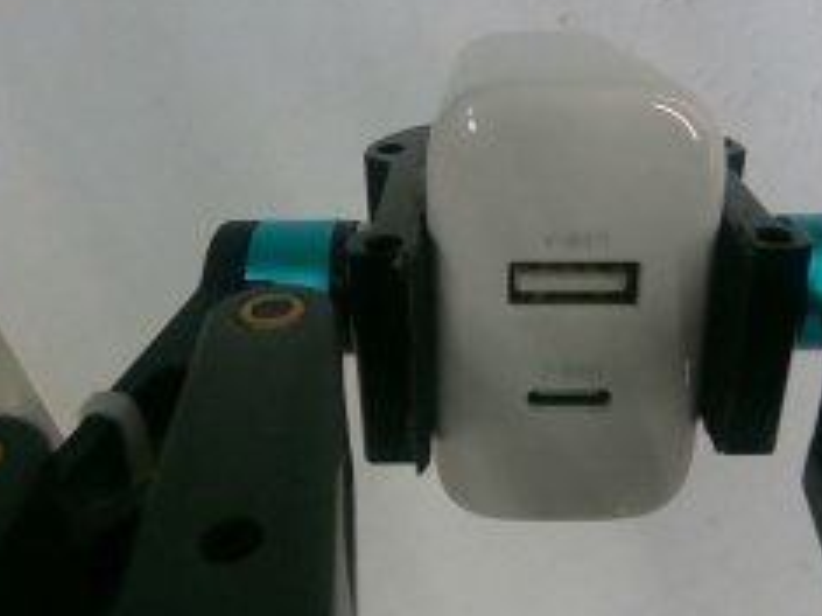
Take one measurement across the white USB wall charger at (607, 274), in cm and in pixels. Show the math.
True span ≈ 3.2 cm
Edge pixels: (435, 274), (708, 274)
Span in pixels = 708 − 435 = 273 px
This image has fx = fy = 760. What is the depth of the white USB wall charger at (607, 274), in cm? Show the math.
Depth = focal length × true span ÷ span in pixels = 760 × 3.2 ÷ 273 = 8.9 cm
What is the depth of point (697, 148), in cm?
8.3
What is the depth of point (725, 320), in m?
0.088
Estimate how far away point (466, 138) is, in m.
0.082
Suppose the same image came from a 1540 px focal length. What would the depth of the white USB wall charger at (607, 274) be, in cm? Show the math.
Depth = focal length × true span ÷ span in pixels = 1540 × 3.2 ÷ 273 = 18.1 cm
